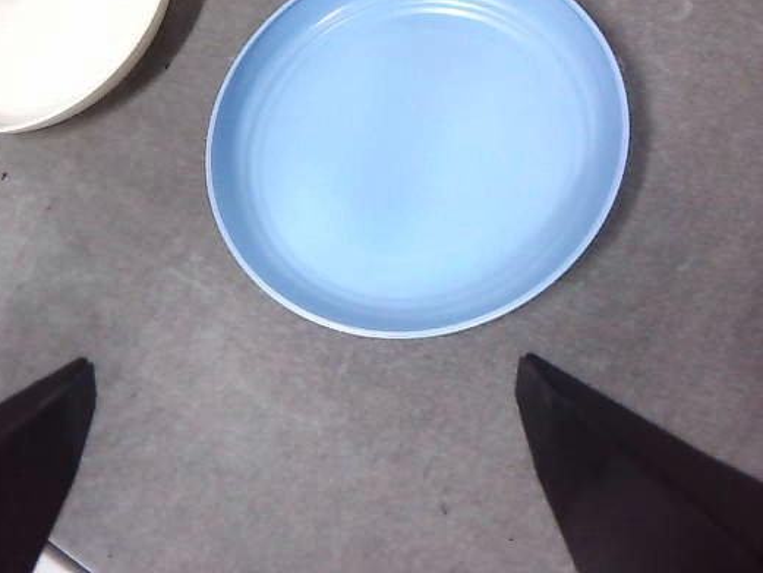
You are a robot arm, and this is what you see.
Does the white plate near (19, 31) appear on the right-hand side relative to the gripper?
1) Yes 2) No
2) No
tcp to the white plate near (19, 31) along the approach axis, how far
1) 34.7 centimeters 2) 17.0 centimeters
1) 34.7 centimeters
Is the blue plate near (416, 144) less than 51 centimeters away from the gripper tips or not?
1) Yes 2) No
1) Yes
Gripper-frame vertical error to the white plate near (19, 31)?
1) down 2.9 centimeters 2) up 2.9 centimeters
2) up 2.9 centimeters
